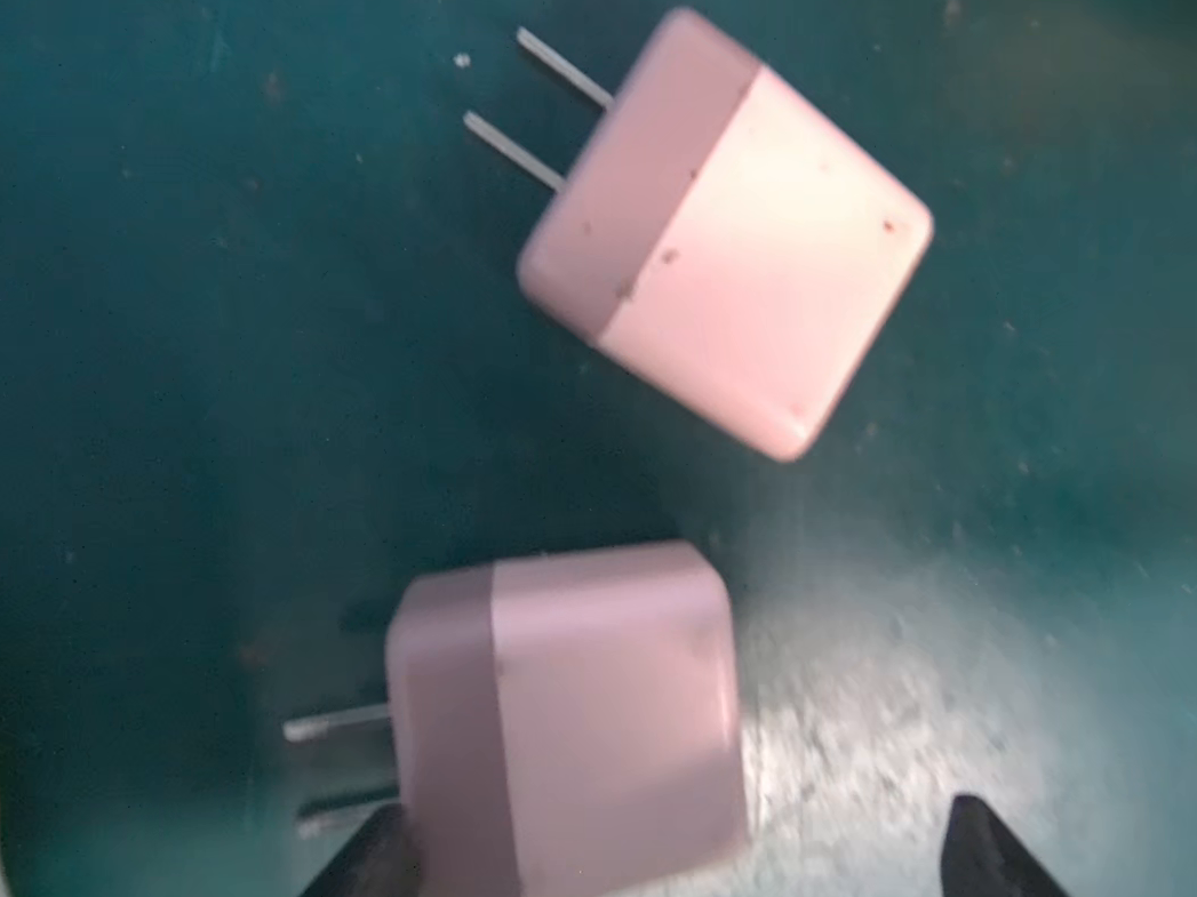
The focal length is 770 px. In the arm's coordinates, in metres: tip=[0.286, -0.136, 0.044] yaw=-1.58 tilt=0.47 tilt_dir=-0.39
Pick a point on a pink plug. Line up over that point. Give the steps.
Pink plug: at (558, 731)
Where the gripper would land: (674, 768)
Offset right in the image ≈ -0.015 m
Offset up in the image ≈ 0.006 m
Image right, in the arm's axes = (cos(yaw), sin(yaw)) = (cos(-1.58), sin(-1.58)) = (-0.009, -1.000)
Image up, in the arm's axes = (-sin(yaw), cos(yaw)) = (1.000, -0.009)
Move = offset right * image right + offset up * image up = -0.015 * (-0.009, -1.000) + 0.006 * (1.000, -0.009) = (0.006, 0.015) m
Target = tip + move = (0.286, -0.136) + (0.006, 0.015) = (0.292, -0.121) m
Distance to move = sqrt(0.006^2 + 0.015^2) = 0.016 m
Lined up already (within 0.02 m)? 0.016 < 0.02, so yes
